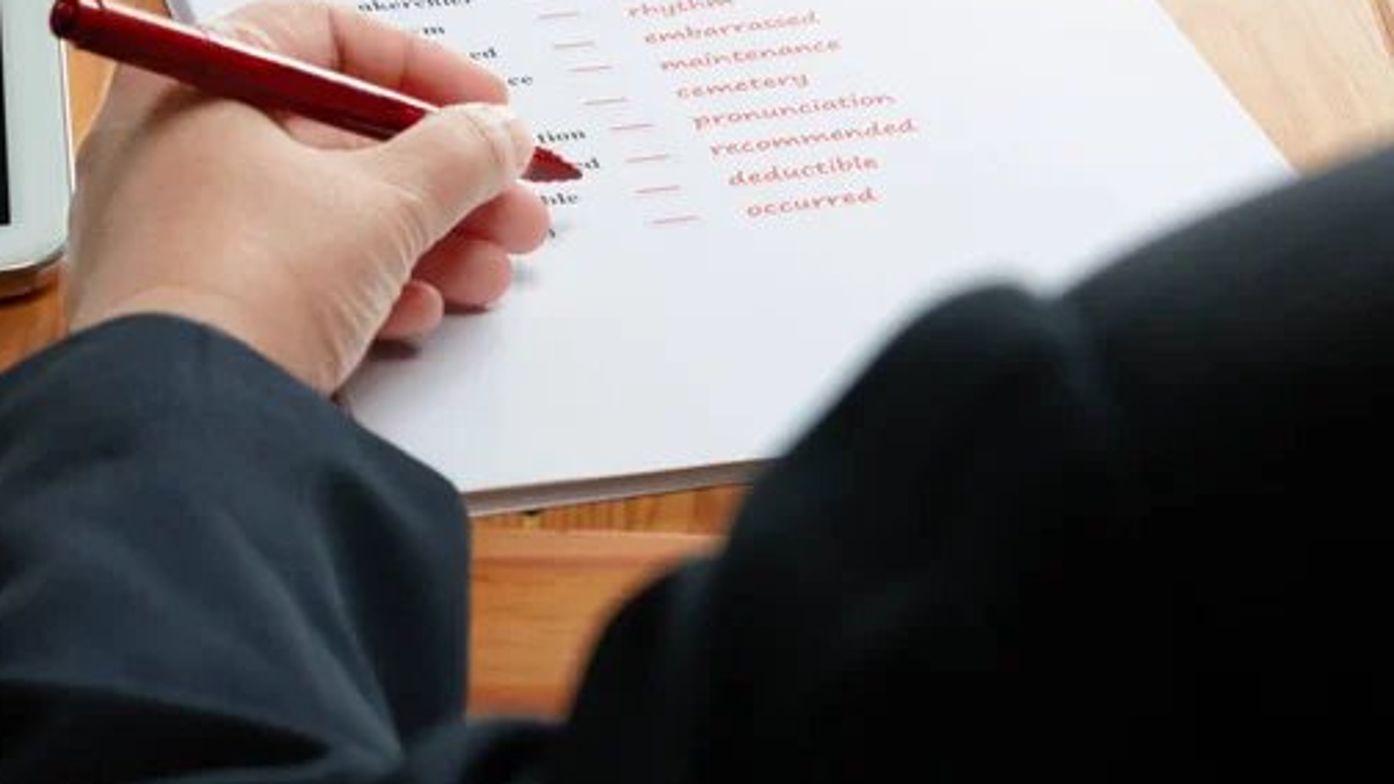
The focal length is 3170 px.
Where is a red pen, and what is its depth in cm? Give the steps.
Pixel: (255, 73)
Endpoints: (51, 12), (581, 172)
Apparent size = sqrt((581 - 51)^2 + (172 - 12)^2) = 554 px
True size ≈ 11.4 cm
Distance = focal length * true size / apparent size = 3170 * 11.4 / 554 = 65.2 cm
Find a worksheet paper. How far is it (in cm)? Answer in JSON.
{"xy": [716, 78], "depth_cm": 73.3}
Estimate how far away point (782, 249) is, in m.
0.69
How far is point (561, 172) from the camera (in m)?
0.70
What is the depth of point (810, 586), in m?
0.41
